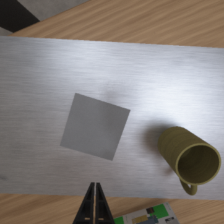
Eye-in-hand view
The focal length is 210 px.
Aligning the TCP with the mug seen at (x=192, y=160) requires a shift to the right.
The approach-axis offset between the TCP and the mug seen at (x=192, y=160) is 213 millimetres.
